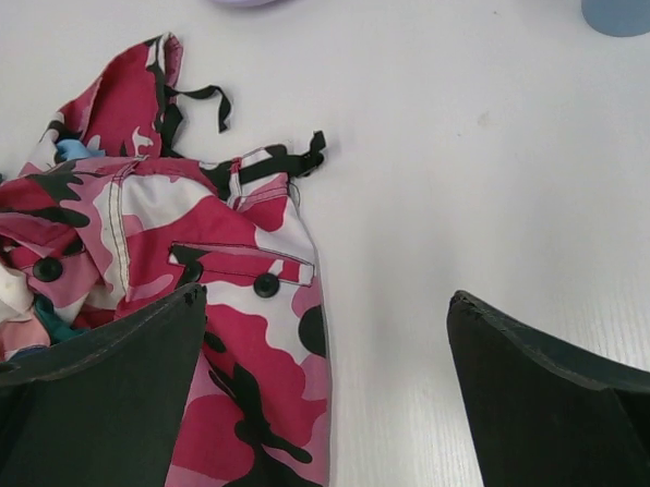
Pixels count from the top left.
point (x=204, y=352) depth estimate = 0.323 metres
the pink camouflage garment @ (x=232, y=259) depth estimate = 0.329 metres
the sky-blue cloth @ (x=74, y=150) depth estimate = 0.411 metres
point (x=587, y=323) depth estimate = 0.260 metres
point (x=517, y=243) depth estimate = 0.286 metres
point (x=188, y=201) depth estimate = 0.351 metres
